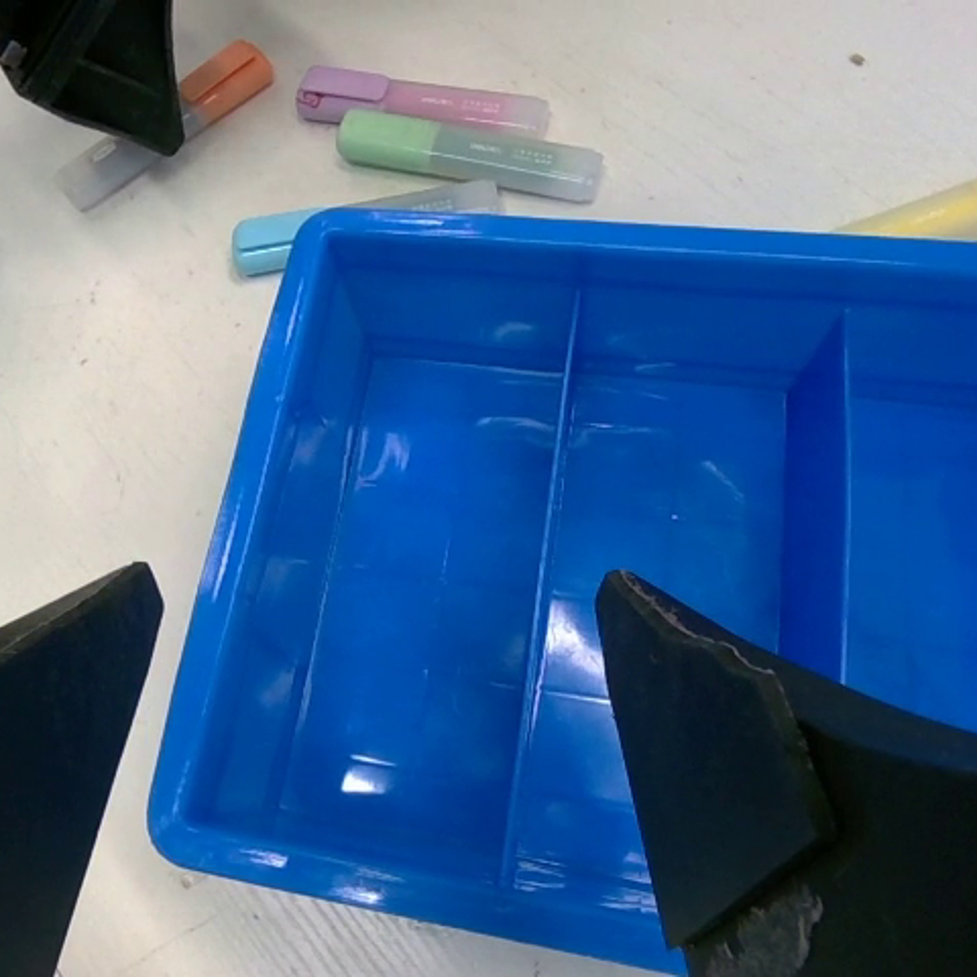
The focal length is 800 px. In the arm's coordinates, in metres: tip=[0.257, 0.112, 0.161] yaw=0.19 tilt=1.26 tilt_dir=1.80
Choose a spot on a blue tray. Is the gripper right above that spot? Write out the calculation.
Blue tray: at (800, 428)
Spot straight below the gripper: (442, 694)
Offset right in the picture ≈ 0.126 m
Offset up in the picture ≈ 0.086 m
Picture right, in the arm's axes = (cos(yaw), sin(yaw)) = (cos(0.19), sin(0.19)) = (0.982, 0.189)
Picture up, in the arm's axes = (-sin(yaw), cos(yaw)) = (-0.189, 0.982)
Move = offset right × picture right + offset up × picture up = 0.126 × (0.982, 0.189) + 0.086 × (-0.189, 0.982) = (0.107, 0.108) m
Target = tip + move = (0.257, 0.112) + (0.107, 0.108) = (0.364, 0.220) m
Length of the move = √(0.107² + 0.108²) = 0.152 m
Lined up (within 0.02 m)? 0.152 ≥ 0.02, so no
